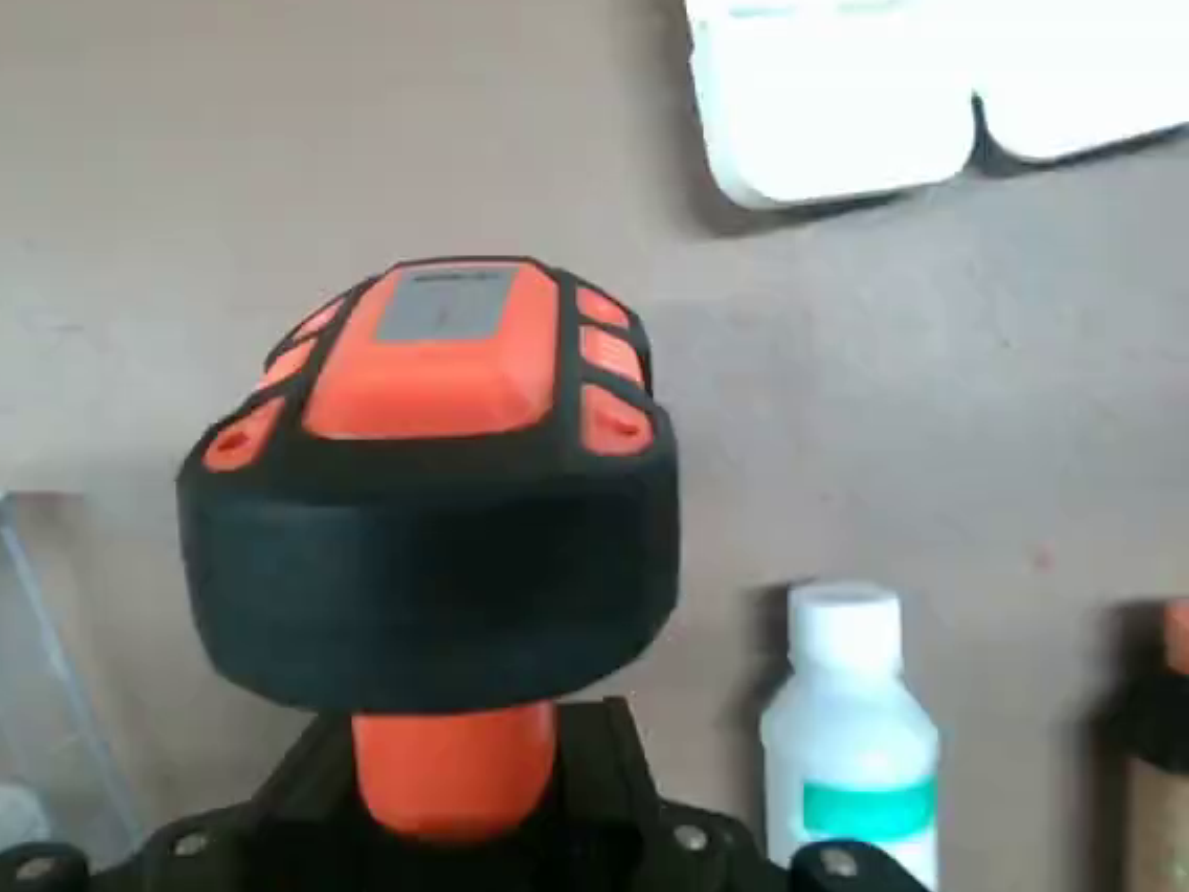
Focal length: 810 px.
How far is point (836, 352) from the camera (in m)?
0.233
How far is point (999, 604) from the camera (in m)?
0.236
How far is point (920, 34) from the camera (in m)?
0.209
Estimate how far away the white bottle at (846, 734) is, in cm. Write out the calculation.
Physical size ≈ 4.3 cm
Opposite edges: (762, 733), (936, 736)
Apparent size = sqrt((936 - 762)^2 + (736 - 733)^2) = 174 px
Depth = focal length * physical size / apparent size = 810 * 4.3 / 174 = 20.0 cm
